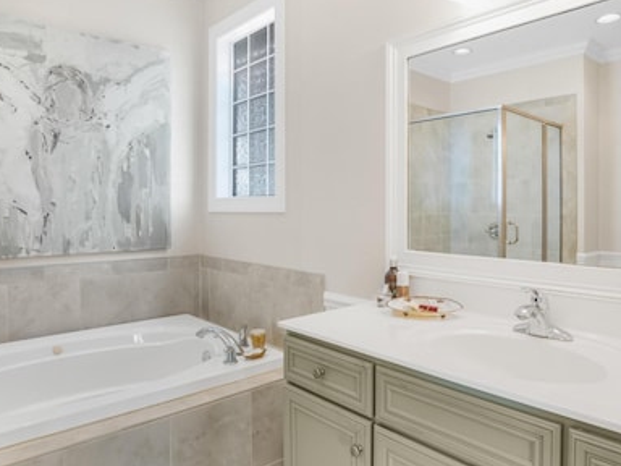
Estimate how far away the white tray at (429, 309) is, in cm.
154.3
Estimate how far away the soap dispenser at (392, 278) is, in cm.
172.1
